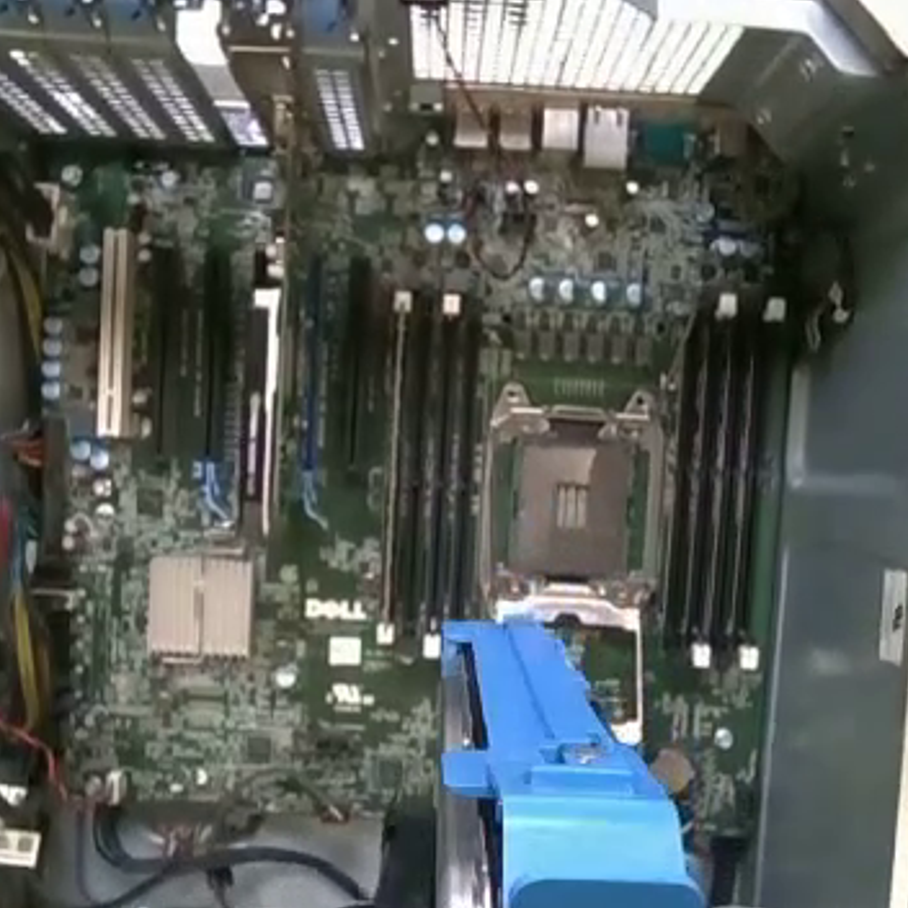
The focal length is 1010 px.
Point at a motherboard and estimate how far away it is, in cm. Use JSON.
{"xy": [380, 401], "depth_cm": 43.5}
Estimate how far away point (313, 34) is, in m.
0.320
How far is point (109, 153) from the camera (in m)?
0.428
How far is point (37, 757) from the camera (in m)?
0.415
